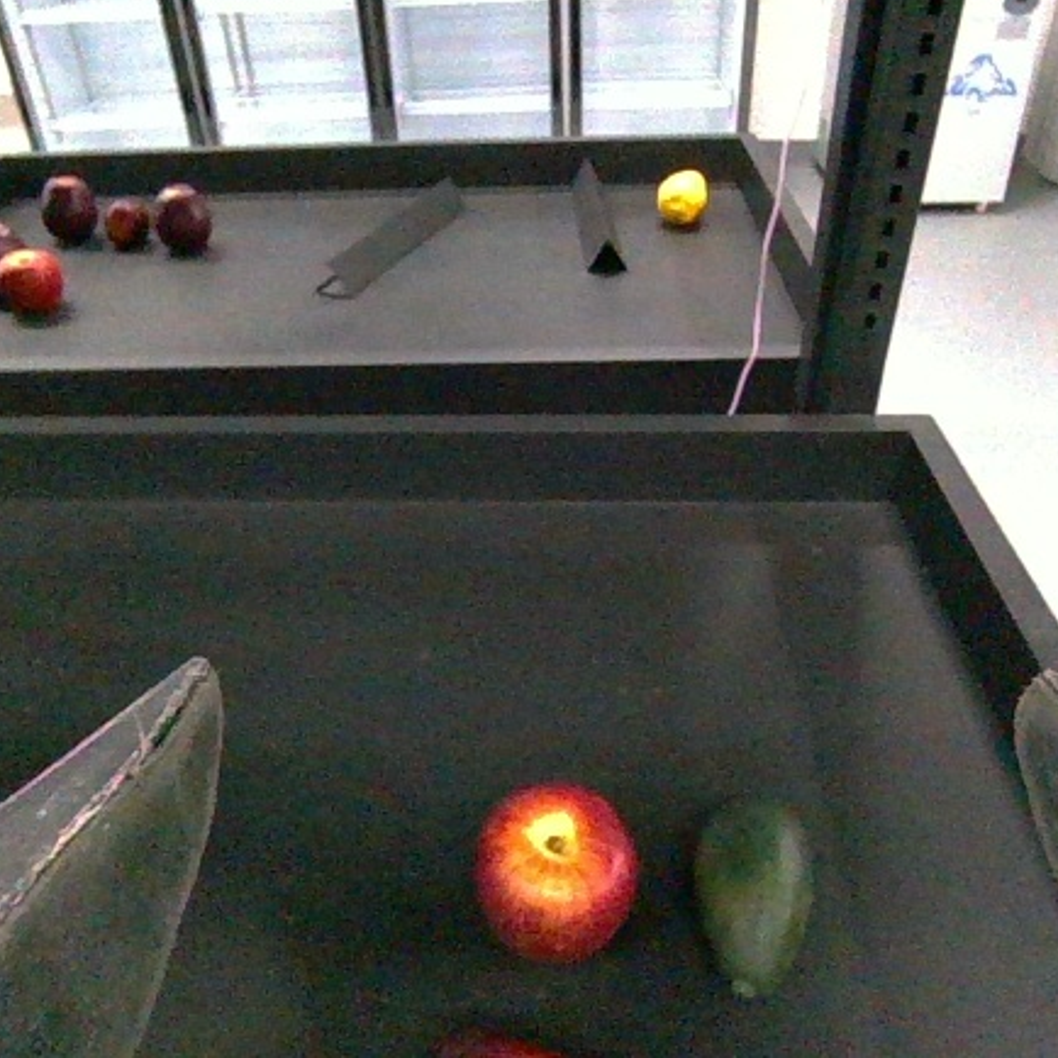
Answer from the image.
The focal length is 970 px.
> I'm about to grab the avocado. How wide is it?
56 millimetres
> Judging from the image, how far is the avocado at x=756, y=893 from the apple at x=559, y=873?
97 millimetres
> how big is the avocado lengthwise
95 millimetres
